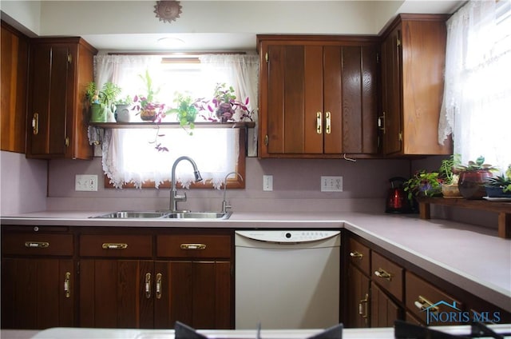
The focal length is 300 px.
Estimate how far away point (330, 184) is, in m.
2.451
